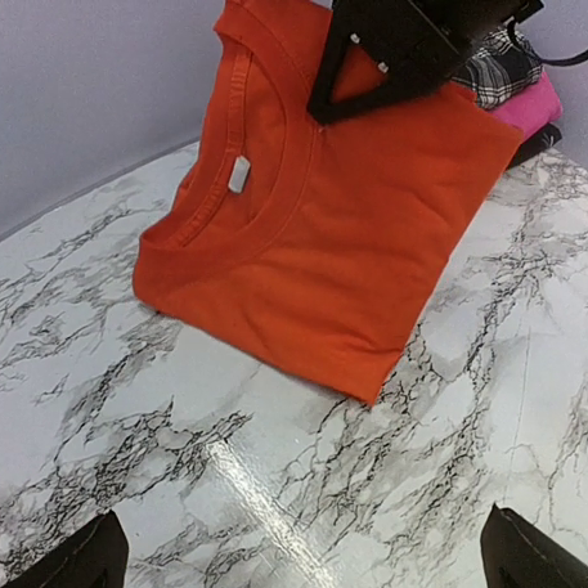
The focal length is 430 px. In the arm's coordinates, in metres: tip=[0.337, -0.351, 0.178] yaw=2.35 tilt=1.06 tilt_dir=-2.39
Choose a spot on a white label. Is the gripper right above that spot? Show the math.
White label: at (242, 167)
Where the gripper would land: (293, 573)
Gap right in the picture: about -0.036 m
Gap up in the picture: about 0.225 m
Picture right, in the arm's axes = (cos(yaw), sin(yaw)) = (cos(2.35), sin(2.35)) = (-0.703, 0.711)
Picture up, in the arm's axes = (-sin(yaw), cos(yaw)) = (-0.711, -0.703)
Move = gap right * picture right + gap up * picture up = -0.036 * (-0.703, 0.711) + 0.225 * (-0.711, -0.703) = (-0.135, -0.184) m
Target = tip + move = (0.337, -0.351) + (-0.135, -0.184) = (0.202, -0.535) m
Length of the move = sqrt((-0.135)^2 + (-0.184)^2) = 0.228 m
Lined up (within 0.02 m)? 0.228 >= 0.02, so no
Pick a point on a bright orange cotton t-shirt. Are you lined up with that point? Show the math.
Bright orange cotton t-shirt: at (310, 269)
Where the gripper would land: (293, 573)
Gap right in the picture: about 0.009 m
Gap up in the picture: about 0.178 m
Picture right, in the arm's axes = (cos(yaw), sin(yaw)) = (cos(2.35), sin(2.35)) = (-0.703, 0.711)
Picture up, in the arm's axes = (-sin(yaw), cos(yaw)) = (-0.711, -0.703)
Move = gap right * picture right + gap up * picture up = 0.009 * (-0.703, 0.711) + 0.178 * (-0.711, -0.703) = (-0.133, -0.119) m
Target = tip + move = (0.337, -0.351) + (-0.133, -0.119) = (0.204, -0.470) m
Length of the move = sqrt((-0.133)^2 + (-0.119)^2) = 0.178 m
Lined up (within 0.02 m)? 0.178 >= 0.02, so no
